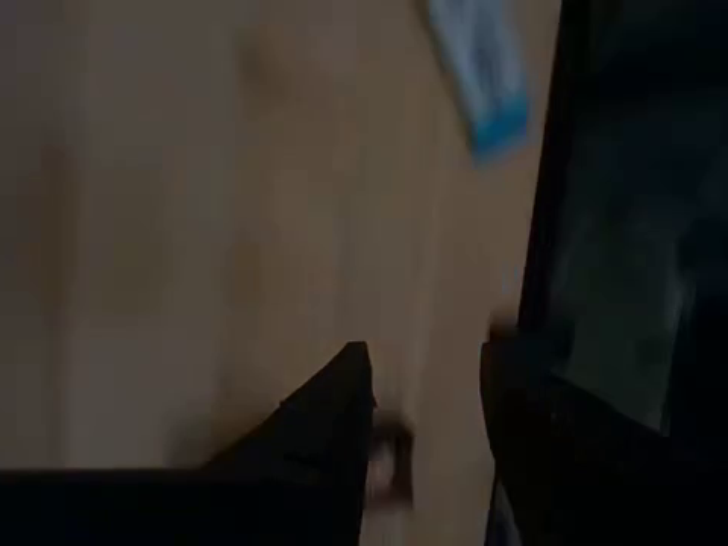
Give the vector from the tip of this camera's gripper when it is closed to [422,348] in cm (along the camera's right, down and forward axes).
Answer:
(1.4, 1.7, 13.3)

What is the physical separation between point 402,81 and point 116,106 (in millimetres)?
113

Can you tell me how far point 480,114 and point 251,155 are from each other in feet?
0.36

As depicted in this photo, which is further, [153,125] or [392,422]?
[392,422]

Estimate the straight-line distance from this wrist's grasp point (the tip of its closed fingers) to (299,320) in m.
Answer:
0.11

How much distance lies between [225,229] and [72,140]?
0.06 metres

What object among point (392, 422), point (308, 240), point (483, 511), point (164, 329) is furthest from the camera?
point (483, 511)

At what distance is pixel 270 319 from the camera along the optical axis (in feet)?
0.66

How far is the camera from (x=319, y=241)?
205 millimetres

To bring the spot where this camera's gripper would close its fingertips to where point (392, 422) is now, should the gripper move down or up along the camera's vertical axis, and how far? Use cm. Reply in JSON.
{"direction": "down", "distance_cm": 5.4}

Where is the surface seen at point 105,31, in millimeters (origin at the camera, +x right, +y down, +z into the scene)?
(-81, -76, 157)

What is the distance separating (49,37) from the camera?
151 millimetres

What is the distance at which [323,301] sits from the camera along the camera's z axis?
8.32 inches

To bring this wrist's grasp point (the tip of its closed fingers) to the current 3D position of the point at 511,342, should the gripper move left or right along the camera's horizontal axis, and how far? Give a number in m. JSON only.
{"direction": "right", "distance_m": 0.069}

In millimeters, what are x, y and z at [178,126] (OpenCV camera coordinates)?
(-64, -51, 172)

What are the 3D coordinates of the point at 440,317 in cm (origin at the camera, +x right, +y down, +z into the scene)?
(3.9, 2.2, 24.5)

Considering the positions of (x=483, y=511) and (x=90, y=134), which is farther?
(x=483, y=511)

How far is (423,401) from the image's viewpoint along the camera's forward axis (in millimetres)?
248

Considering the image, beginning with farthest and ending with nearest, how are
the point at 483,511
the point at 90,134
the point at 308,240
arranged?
the point at 483,511 → the point at 308,240 → the point at 90,134

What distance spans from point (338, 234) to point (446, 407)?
113 millimetres

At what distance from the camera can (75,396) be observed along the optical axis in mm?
171

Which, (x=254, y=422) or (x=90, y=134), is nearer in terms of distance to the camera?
(x=90, y=134)

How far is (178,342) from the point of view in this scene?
0.604 feet

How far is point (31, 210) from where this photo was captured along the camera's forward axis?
0.16 m

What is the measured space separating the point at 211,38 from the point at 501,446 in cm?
16.1

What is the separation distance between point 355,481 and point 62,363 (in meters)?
0.13

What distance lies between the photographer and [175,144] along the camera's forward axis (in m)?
0.17
